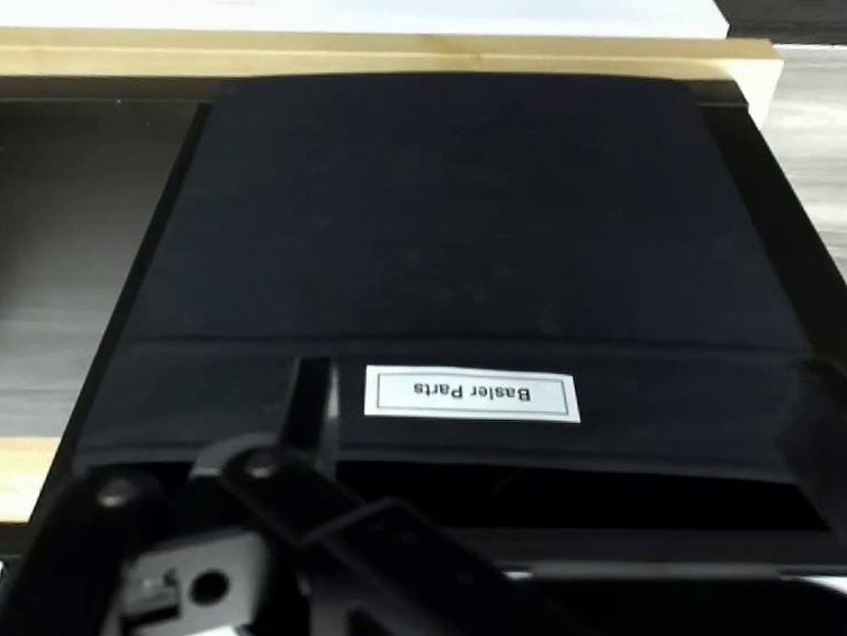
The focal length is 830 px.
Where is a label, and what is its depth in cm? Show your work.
Position in the image: (443, 393)
Opposite edges: (366, 390), (575, 397)
Apparent size = √((575 - 366)² + (397 - 390)²) = 209 px
Physical size ≈ 8.9 cm
Depth = focal length · physical size / apparent size = 830 · 8.9 / 209 = 35.3 cm
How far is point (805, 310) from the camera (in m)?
0.416
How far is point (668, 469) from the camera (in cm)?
32.8
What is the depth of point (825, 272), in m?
0.446
